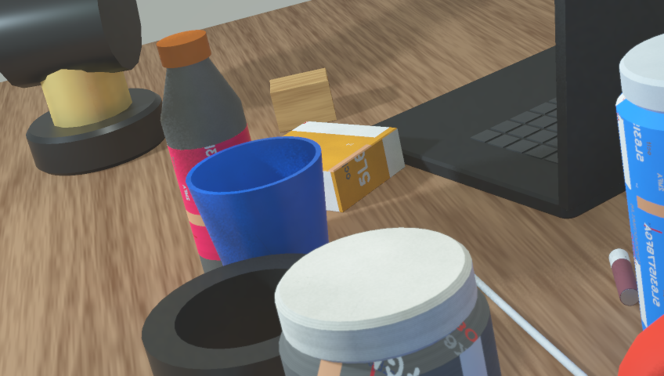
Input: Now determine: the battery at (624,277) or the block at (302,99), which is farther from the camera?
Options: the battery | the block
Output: the block
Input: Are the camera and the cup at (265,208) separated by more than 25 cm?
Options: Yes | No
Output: Yes
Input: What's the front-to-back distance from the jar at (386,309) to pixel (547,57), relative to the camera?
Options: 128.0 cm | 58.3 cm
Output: 58.3 cm
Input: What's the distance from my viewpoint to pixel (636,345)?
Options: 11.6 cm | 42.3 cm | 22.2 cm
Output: 42.3 cm
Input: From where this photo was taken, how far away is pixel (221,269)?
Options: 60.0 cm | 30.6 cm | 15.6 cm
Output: 60.0 cm
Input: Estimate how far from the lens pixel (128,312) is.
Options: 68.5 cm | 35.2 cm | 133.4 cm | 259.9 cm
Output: 68.5 cm
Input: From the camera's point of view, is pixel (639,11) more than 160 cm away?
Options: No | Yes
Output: No
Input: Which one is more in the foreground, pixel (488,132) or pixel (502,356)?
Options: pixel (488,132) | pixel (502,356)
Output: pixel (502,356)
